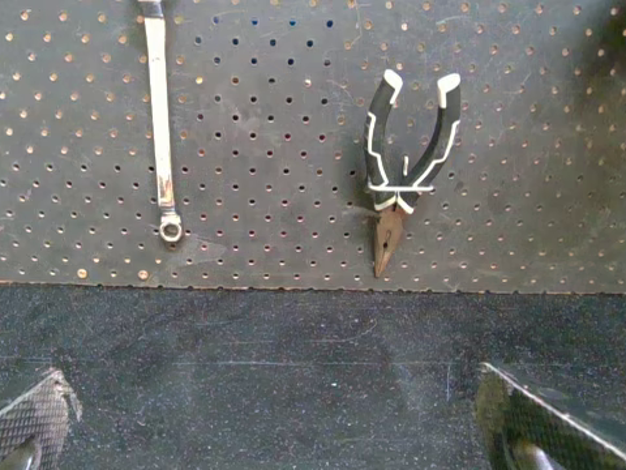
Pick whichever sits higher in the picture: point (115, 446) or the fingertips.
the fingertips
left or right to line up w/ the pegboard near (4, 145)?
left
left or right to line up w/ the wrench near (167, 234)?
left
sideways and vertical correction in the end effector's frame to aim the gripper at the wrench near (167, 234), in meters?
left 0.094 meters, down 0.082 meters
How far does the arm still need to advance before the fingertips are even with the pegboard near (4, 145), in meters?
approx. 0.236 meters
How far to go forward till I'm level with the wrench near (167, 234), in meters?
approx. 0.240 meters
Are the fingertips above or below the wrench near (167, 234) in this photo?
below
